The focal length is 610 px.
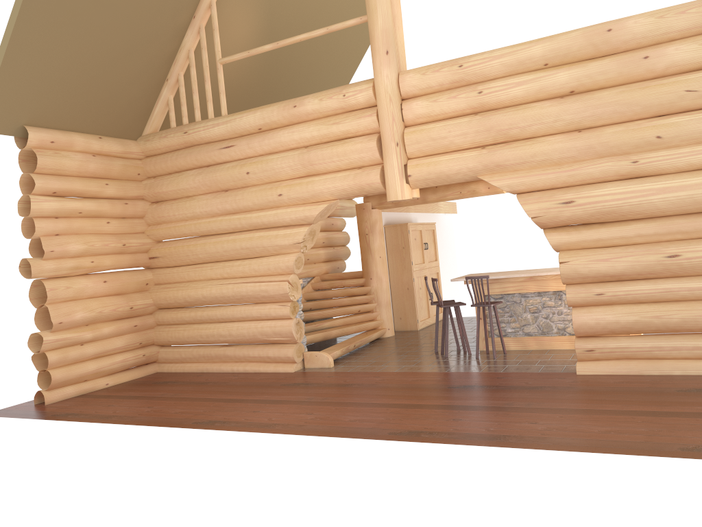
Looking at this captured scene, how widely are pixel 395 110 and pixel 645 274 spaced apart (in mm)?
4111

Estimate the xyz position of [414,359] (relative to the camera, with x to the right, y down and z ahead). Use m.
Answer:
(1.06, 1.61, 10.15)

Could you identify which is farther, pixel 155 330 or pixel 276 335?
pixel 155 330

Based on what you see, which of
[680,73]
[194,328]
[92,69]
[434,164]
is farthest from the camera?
[194,328]

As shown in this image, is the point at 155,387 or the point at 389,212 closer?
the point at 155,387

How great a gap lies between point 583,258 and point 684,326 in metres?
1.43

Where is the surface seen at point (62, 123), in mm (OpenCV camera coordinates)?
(-4764, -2311, 10023)

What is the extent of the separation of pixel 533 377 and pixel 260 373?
4541 mm

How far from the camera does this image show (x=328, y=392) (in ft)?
27.6

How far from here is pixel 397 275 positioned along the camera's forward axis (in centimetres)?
1371

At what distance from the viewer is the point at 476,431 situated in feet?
19.8

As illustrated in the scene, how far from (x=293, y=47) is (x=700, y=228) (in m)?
9.27

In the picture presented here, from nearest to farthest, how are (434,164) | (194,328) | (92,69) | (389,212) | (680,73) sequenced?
(680,73) → (434,164) → (92,69) → (194,328) → (389,212)

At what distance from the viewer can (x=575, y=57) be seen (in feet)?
26.1

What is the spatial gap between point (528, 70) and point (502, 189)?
64.2 inches

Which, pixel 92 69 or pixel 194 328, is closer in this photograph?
pixel 92 69

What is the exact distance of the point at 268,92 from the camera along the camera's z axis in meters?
13.7

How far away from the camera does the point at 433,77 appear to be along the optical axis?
28.8 ft

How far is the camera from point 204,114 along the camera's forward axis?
41.1 ft

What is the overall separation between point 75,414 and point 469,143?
22.3 feet

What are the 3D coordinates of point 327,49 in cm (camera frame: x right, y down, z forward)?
(-56, -509, 1445)

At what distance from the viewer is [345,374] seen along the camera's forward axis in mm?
9538

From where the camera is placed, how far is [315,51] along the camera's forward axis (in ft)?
46.4
